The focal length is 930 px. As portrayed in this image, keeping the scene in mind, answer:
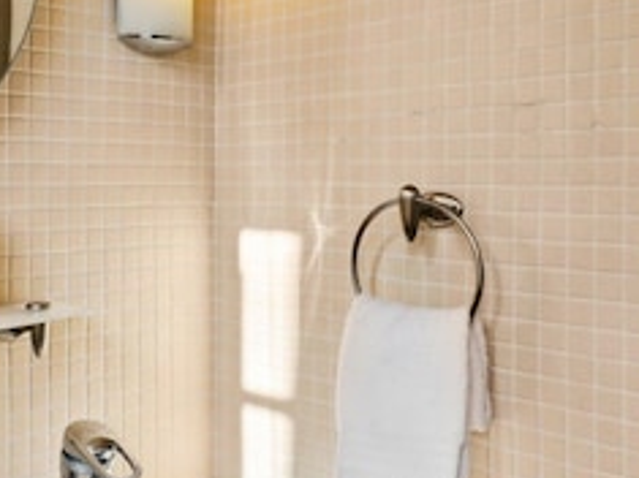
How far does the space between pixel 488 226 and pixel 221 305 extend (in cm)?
53

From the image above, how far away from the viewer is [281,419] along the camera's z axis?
1.54 meters

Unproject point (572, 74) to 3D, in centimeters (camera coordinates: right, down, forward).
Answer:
(31, -21, 120)

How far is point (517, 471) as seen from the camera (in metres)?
1.27

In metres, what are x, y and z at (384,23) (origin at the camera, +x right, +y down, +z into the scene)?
(0.09, -0.32, 1.38)

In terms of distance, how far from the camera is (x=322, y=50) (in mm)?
1453

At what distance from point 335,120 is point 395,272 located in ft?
0.83

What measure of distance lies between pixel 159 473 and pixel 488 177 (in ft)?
2.41

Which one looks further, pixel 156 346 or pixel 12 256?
pixel 156 346

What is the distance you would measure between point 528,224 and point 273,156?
46cm

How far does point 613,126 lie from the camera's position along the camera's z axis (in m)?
1.17

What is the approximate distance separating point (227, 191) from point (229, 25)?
0.93 feet

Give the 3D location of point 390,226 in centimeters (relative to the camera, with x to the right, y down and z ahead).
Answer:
(10, -2, 139)

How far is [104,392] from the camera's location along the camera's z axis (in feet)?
4.74

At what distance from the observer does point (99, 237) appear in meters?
1.42

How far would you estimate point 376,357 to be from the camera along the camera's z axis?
4.27 feet

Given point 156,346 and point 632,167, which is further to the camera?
point 156,346

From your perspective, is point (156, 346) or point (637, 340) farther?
point (156, 346)

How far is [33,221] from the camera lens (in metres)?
1.32

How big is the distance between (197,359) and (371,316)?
1.35ft

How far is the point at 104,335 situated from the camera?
1.44 metres
